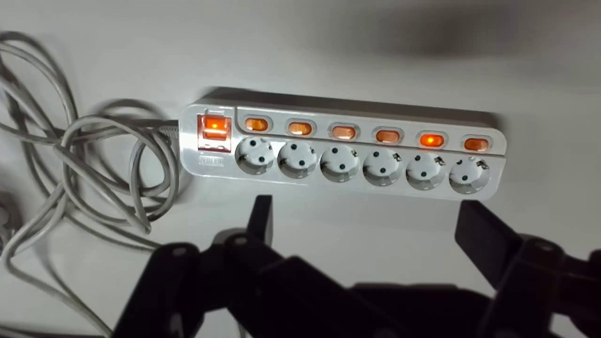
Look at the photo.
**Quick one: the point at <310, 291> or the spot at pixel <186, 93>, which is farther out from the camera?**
The spot at pixel <186, 93>

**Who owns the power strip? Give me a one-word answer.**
Unknown

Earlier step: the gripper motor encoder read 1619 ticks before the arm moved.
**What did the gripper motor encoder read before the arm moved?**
It read 1619 ticks.

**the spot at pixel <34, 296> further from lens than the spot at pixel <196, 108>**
Yes

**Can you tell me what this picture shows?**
A white power strip with six sockets and orange switches lies on a pale surface beside a tangled grey cable, with dark gripper fingers in the foreground.

